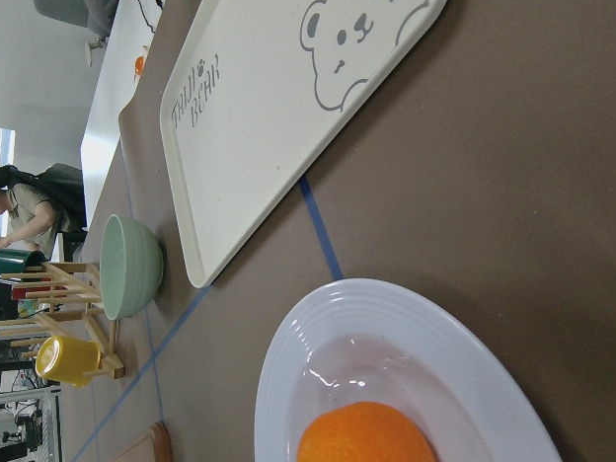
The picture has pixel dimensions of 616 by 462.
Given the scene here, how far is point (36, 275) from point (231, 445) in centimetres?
60.2

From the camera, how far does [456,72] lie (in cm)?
23.5

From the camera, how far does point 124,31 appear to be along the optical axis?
3.885ft

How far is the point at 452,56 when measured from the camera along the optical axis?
0.237 meters

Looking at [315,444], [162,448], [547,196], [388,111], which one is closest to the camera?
[547,196]

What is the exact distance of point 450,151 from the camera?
237 millimetres

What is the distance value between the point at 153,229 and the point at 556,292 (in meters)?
0.538

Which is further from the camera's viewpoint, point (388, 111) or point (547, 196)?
point (388, 111)

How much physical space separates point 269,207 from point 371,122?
114 millimetres

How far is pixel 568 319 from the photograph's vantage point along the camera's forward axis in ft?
0.615

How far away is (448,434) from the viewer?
22.1 centimetres

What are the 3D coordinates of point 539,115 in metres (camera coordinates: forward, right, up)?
(0.200, 0.101, 0.050)

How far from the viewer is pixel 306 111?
33.5cm

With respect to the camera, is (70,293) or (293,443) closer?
(293,443)

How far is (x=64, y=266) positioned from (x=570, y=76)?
94.5cm

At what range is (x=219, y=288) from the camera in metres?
0.452

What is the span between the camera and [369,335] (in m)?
0.240

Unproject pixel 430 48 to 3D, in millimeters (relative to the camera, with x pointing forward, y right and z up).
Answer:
(249, 67, 99)

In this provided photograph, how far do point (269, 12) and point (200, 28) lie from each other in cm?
14.1

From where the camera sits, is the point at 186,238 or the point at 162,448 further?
the point at 162,448

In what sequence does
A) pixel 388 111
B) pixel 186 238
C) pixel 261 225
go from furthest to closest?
pixel 186 238 → pixel 261 225 → pixel 388 111

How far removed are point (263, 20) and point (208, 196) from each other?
0.179 m

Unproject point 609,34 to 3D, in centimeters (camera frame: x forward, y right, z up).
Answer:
(17.8, 11.8, 7.7)
